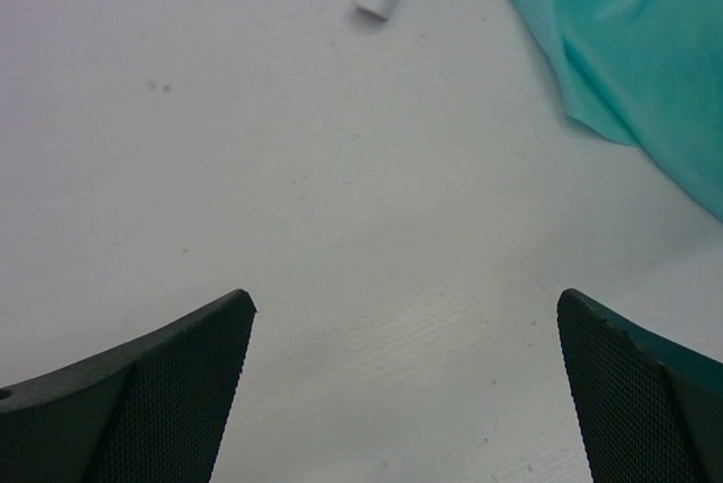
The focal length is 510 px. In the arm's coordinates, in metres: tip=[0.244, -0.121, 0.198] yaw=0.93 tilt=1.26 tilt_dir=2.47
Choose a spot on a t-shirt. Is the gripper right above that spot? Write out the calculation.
T-shirt: pixel (693, 68)
Spot straight below the gripper: (375, 403)
Error right in the image ≈ 0.269 m
Error up in the image ≈ 0.287 m
Image right, in the arm's axes = (cos(yaw), sin(yaw)) = (cos(0.93), sin(0.93)) = (0.598, 0.802)
Image up, in the arm's axes = (-sin(yaw), cos(yaw)) = (-0.802, 0.598)
Move = error right * image right + error up * image up = 0.269 * (0.598, 0.802) + 0.287 * (-0.802, 0.598) = (-0.069, 0.387) m
New position = tip + move = (0.244, -0.121) + (-0.069, 0.387) = (0.175, 0.266) m
Distance to move = sqrt((-0.069)^2 + 0.387^2) = 0.393 m
Lined up (within 0.02 m)? 0.393 >= 0.02, so no
